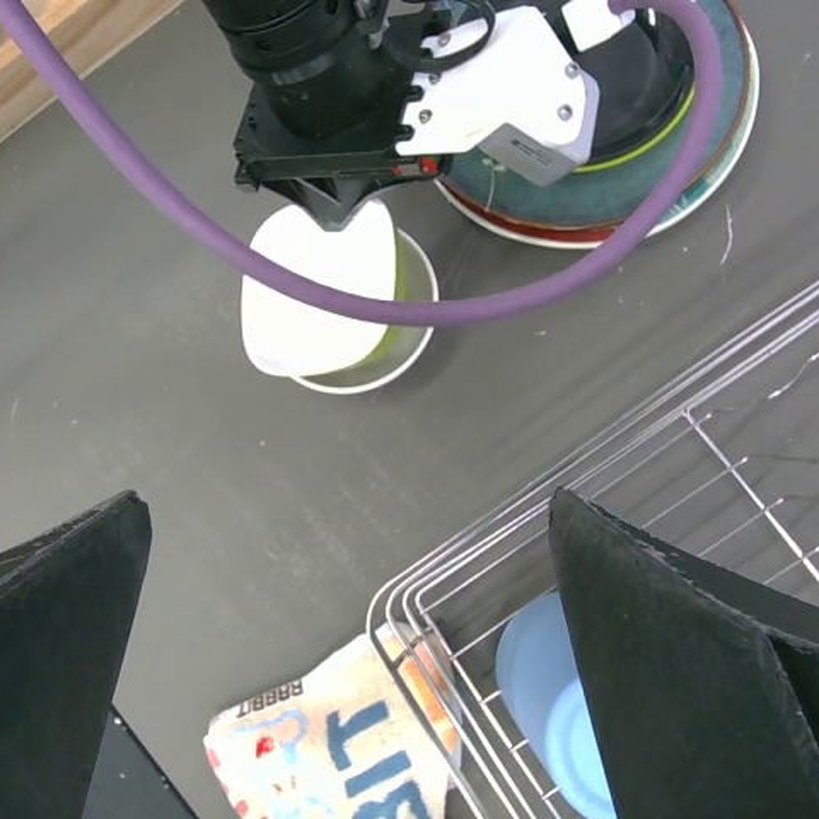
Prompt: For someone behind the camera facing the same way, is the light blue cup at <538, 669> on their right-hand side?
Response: yes

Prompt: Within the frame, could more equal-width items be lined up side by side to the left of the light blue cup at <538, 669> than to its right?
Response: yes

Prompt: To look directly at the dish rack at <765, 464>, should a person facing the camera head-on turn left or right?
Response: left

